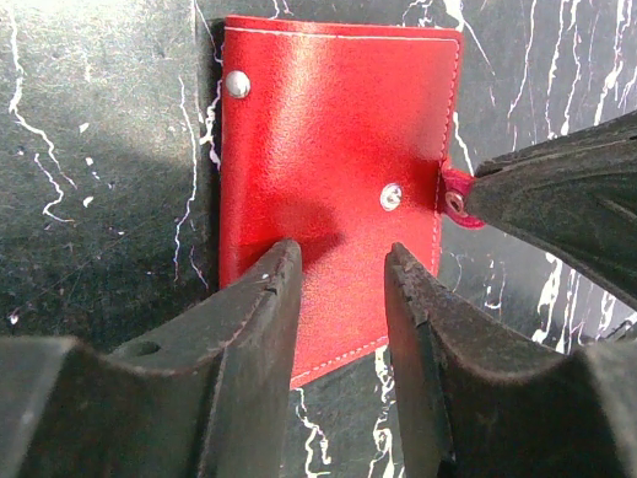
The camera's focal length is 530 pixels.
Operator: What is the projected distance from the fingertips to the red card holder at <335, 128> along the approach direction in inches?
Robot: 0.9 inches
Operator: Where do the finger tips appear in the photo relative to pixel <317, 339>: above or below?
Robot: above
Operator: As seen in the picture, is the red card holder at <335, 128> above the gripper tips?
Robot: yes
